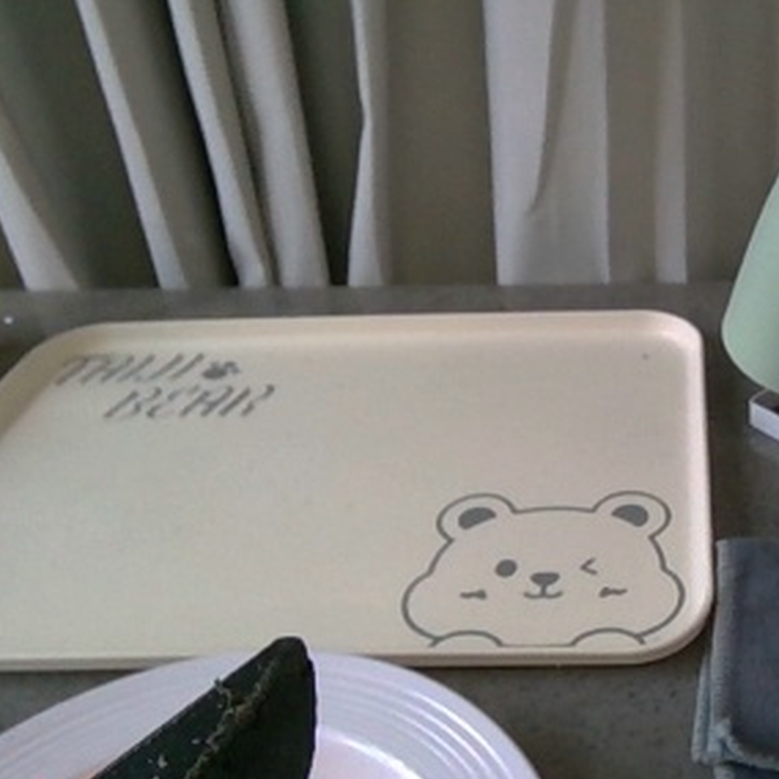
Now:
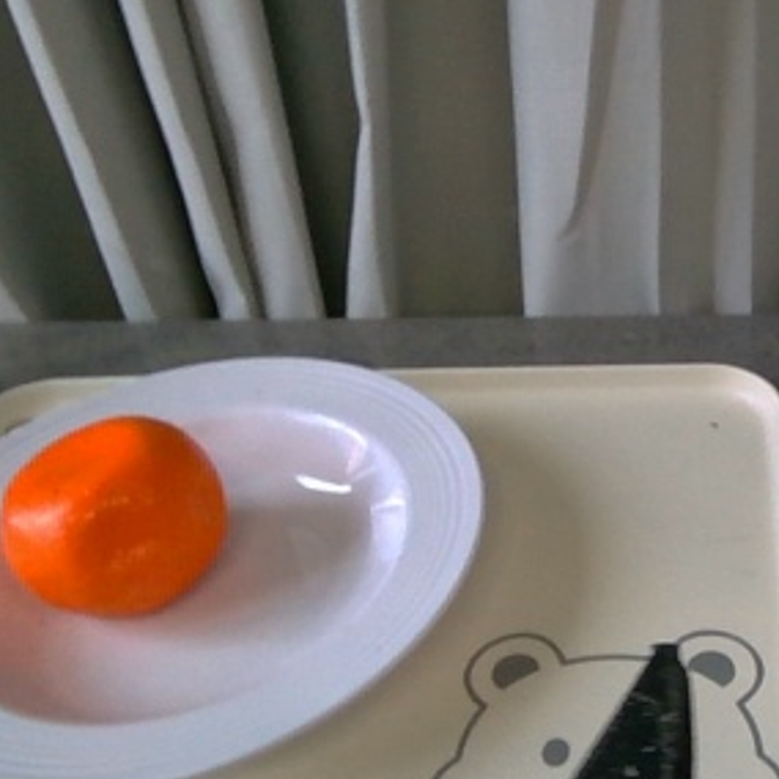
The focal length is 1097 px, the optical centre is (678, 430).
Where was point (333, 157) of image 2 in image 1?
[340, 148]
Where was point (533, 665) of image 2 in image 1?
[491, 514]
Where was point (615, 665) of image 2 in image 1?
[555, 513]
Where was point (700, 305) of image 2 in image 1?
[644, 275]
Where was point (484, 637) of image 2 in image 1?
[453, 496]
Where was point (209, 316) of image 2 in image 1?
[231, 285]
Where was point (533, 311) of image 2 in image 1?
[504, 280]
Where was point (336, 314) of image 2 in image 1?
[339, 282]
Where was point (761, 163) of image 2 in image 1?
[690, 154]
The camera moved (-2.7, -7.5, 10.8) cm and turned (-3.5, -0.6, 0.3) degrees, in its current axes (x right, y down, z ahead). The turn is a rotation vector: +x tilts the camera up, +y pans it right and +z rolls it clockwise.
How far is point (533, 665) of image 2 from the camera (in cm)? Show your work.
Match in image 1: (491, 514)
Lens distortion: small
With the camera's turn undone = (491, 514) rotated by (3.5, 0.6, -0.3) degrees = (504, 448)
Shift in y = 448 - 665 = -217 px
Pixels from centre = 448 - 430 = 18 px
Depth = (focal length * move down - pixels from centre * move ahead) / shift = (1097 * (-7.5) - 18 * 10.8) / (-217) = (-8227.5 - 194.4) / (-217) = -8421.9 / (-217) = 38.8 cm
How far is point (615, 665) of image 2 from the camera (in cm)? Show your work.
Match in image 1: (555, 513)
Lens distortion: small
With the camera's turn undone = (555, 513) rotated by (3.5, 0.6, -0.3) degrees = (567, 446)
Shift in y = 446 - 665 = -219 px
Pixels from centre = 446 - 430 = 16 px
Depth = (focal length * move down - pixels from centre * move ahead) / shift = (1097 * (-7.5) - 16 * 10.8) / (-219) = (-8227.5 - 172.8) / (-219) = -8400.3 / (-219) = 38.4 cm
